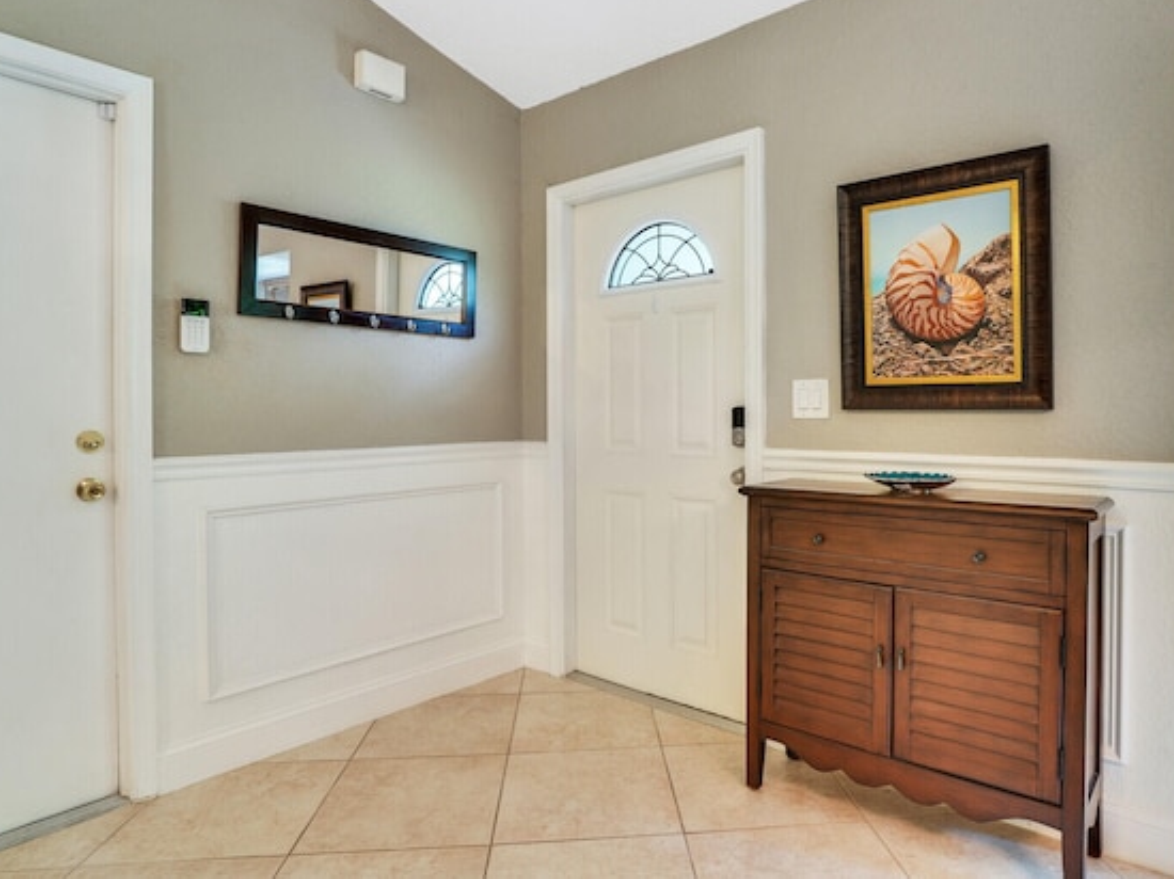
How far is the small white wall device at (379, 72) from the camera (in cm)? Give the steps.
Opposite edges: (352, 66), (406, 85)
Actual span ≈ 20.3 cm
Span in pixels = √((406 - 352)² + (85 - 66)²) = 57 px
Focal length ≈ 710 px
Depth = focal length × actual span / span in pixels = 710 × 20.3 / 57 = 252.9 cm
